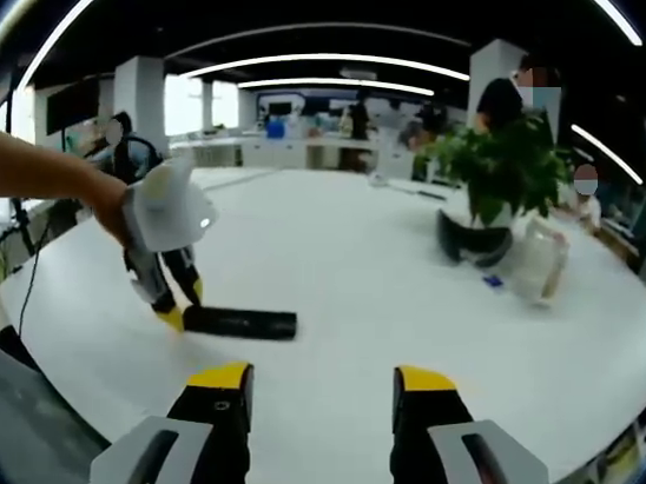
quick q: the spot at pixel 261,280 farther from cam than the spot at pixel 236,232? No
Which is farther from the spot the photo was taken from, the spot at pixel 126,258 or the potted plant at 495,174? The potted plant at 495,174
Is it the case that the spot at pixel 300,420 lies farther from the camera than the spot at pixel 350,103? No
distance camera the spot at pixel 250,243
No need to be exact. 49 cm
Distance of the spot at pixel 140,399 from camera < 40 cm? Yes
